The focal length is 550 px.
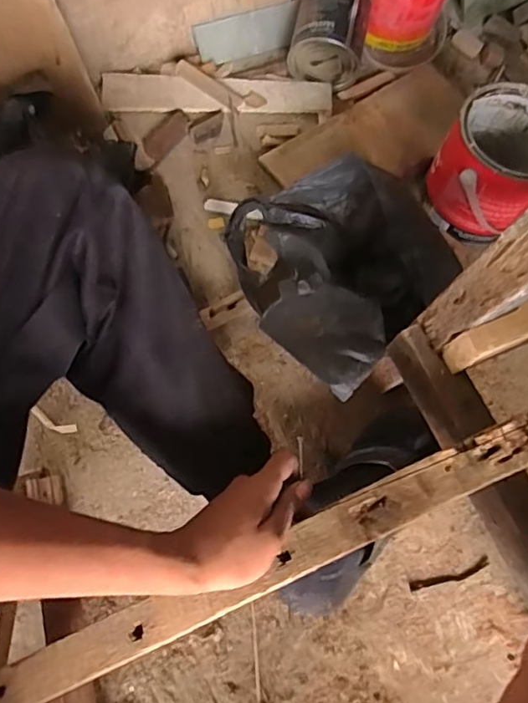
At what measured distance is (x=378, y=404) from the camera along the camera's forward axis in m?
0.686

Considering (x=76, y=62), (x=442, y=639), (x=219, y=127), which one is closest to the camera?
(x=442, y=639)

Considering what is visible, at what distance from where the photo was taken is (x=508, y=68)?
2.921ft

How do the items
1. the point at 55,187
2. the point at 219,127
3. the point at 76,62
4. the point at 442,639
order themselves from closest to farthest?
the point at 55,187
the point at 442,639
the point at 76,62
the point at 219,127

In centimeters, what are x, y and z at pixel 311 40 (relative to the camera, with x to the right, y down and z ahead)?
(7.0, -45.4, 76.2)

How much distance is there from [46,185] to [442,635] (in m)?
0.609

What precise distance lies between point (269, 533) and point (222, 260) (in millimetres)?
411

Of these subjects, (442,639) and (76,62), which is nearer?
(442,639)

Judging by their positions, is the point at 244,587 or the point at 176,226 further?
the point at 176,226

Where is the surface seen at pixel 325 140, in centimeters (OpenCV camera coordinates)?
(9.1, -31.8, 79.7)

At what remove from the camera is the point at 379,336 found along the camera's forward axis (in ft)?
2.016

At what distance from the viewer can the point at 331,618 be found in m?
0.656

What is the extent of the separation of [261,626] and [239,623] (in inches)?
1.00

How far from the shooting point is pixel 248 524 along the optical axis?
1.435ft

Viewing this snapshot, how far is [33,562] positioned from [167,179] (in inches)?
22.46

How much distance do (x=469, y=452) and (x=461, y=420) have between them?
6.8cm

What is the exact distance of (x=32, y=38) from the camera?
0.654 metres

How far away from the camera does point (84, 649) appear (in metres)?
0.472

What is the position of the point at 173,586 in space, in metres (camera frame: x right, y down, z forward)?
(-0.066, 0.170, 0.423)

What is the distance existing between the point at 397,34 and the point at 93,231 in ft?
2.265

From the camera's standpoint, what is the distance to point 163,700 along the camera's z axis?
63.8 cm

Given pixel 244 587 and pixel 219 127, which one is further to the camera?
pixel 219 127

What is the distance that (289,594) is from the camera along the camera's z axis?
22.90 inches
